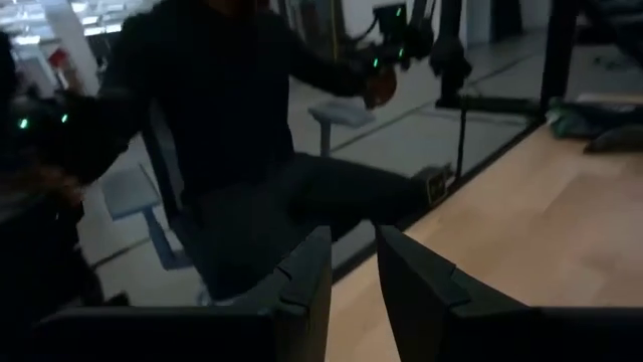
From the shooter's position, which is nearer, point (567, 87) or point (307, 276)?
point (307, 276)

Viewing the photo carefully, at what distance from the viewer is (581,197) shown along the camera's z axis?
1.448 feet

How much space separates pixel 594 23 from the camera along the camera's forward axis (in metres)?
0.601

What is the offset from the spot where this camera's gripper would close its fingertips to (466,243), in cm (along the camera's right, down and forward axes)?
(16.4, 5.6, 29.2)

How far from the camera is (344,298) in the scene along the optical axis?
347 millimetres

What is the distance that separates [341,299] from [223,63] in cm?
47.9

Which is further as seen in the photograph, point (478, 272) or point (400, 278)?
point (478, 272)

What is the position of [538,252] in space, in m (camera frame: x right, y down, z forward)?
(0.241, 0.079, 0.367)

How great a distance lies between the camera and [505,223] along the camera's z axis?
0.421 metres

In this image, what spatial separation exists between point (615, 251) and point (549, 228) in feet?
0.212

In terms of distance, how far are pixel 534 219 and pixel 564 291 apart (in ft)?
0.406

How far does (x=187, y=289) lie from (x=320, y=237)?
1696 mm

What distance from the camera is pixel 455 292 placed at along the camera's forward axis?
0.203 feet

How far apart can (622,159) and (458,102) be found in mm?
420

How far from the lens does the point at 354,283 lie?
1.200ft

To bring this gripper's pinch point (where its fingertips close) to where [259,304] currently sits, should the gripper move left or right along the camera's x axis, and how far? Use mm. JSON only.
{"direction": "left", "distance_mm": 22}

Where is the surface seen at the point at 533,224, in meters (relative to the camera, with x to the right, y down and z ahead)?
(0.264, 0.053, 0.409)

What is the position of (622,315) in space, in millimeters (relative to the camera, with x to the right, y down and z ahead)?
(32, 14, 35)

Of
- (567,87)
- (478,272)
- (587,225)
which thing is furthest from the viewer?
(567,87)

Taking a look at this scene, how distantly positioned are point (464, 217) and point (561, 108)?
0.378 metres

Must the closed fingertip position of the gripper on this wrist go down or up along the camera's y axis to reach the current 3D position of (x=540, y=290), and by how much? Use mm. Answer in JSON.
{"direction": "down", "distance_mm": 88}

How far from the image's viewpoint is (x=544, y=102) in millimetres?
696

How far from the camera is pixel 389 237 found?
93 millimetres

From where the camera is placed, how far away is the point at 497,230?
412 mm

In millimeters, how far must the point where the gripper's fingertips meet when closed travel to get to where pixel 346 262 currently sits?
308

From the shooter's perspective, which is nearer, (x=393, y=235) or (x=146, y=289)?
(x=393, y=235)

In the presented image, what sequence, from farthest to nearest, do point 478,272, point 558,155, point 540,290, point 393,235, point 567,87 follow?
1. point 567,87
2. point 558,155
3. point 478,272
4. point 540,290
5. point 393,235
